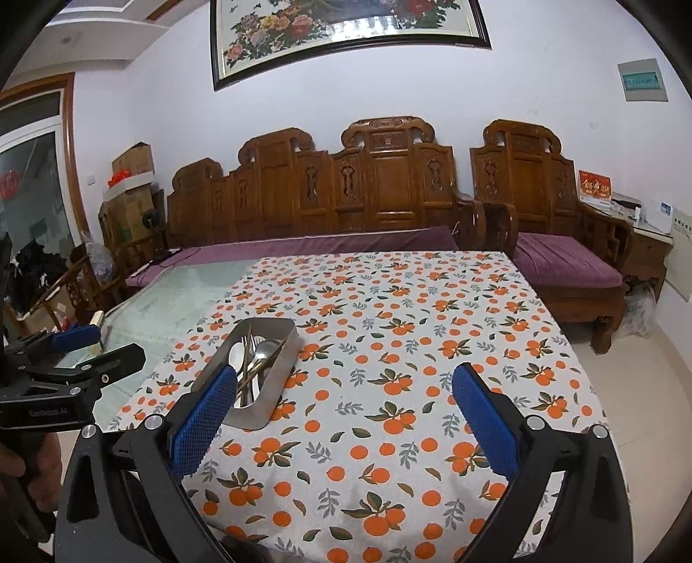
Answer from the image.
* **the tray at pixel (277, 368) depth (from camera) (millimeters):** 382
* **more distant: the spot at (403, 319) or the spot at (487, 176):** spot at (487, 176)
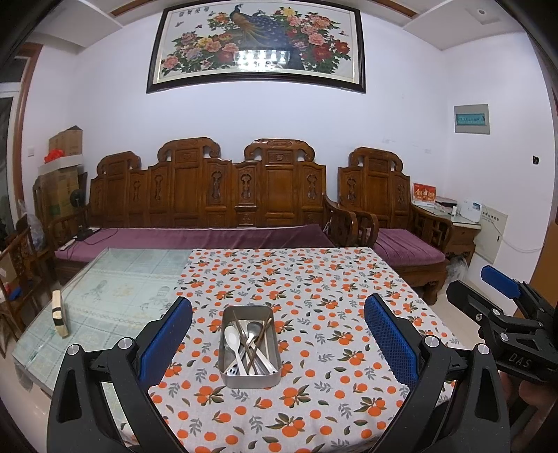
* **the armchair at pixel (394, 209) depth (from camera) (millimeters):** 1632
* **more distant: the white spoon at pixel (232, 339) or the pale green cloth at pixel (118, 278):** pale green cloth
